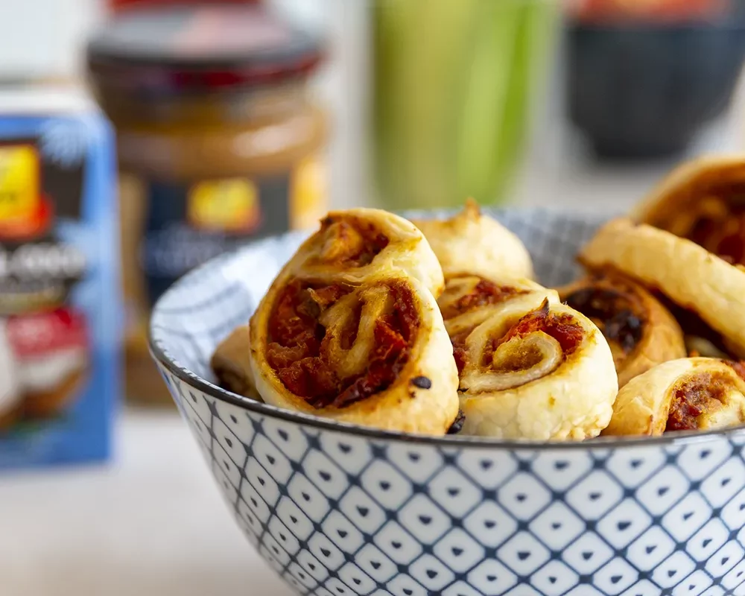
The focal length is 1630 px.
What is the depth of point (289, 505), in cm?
32.6
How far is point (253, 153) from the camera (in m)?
0.483
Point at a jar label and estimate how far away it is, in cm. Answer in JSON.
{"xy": [205, 225], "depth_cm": 48.4}
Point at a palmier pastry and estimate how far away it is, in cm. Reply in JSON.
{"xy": [357, 328], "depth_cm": 33.0}
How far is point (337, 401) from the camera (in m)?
0.322
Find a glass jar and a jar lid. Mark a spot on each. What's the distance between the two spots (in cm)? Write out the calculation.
Glass jar: pixel (204, 145), depth ≈ 47.8 cm
Jar lid: pixel (200, 48), depth ≈ 48.4 cm
Gap across the image ≈ 2.9 cm
Depth gap = 48.4 - 47.8 = 0.6 cm
Total distance = sqrt(gap across the image^2 + depth gap^2) = sqrt(2.9^2 + 0.6^2) = 3.0 cm
